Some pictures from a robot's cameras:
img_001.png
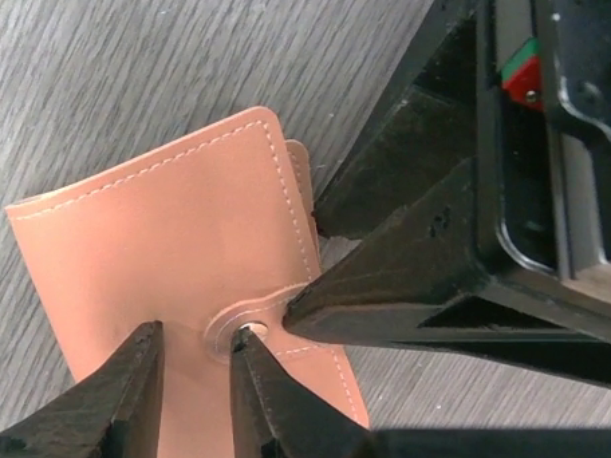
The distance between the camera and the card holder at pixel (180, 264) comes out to 138 millimetres.
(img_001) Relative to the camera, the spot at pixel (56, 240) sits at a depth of 127 millimetres.
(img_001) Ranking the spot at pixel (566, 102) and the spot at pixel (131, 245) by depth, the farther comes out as the spot at pixel (131, 245).
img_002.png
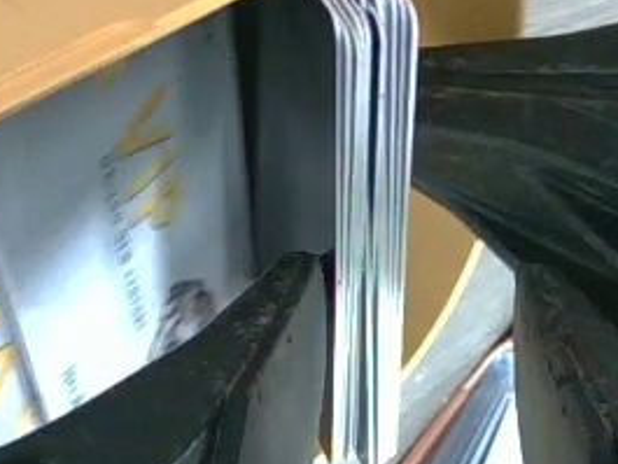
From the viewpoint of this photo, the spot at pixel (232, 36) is 156 millimetres away.
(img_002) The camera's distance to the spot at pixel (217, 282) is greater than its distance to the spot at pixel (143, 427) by 91 millimetres.
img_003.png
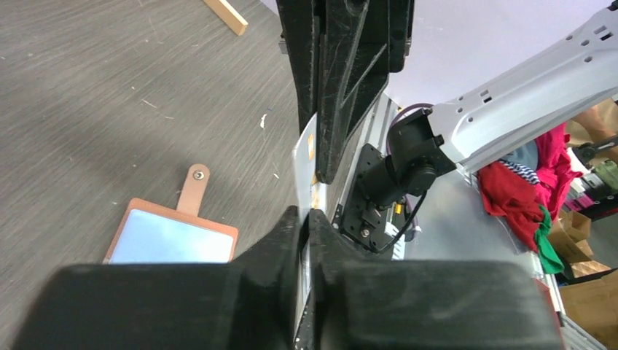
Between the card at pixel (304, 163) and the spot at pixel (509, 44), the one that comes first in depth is the card at pixel (304, 163).
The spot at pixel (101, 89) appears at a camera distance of 333 millimetres.
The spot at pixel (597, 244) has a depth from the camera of 3237 millimetres.
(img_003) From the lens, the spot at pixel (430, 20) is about 587 millimetres away.
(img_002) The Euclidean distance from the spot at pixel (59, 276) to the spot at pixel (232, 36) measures 44 millimetres.
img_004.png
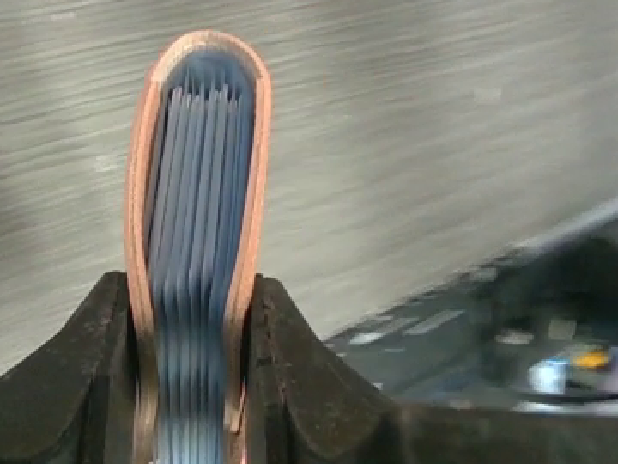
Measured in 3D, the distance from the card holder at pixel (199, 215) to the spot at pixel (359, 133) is 244 millimetres.
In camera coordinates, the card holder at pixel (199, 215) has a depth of 128 millimetres.
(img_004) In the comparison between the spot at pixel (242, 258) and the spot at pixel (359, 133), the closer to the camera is the spot at pixel (242, 258).
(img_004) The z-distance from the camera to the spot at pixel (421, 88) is 386 millimetres.
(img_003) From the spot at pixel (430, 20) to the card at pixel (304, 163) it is 589 millimetres.
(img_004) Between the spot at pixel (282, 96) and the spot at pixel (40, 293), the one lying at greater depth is the spot at pixel (282, 96).
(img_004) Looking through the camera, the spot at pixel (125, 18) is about 272 millimetres away.
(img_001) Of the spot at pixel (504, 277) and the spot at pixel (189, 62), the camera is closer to the spot at pixel (504, 277).
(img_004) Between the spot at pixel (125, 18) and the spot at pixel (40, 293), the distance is 109 millimetres.
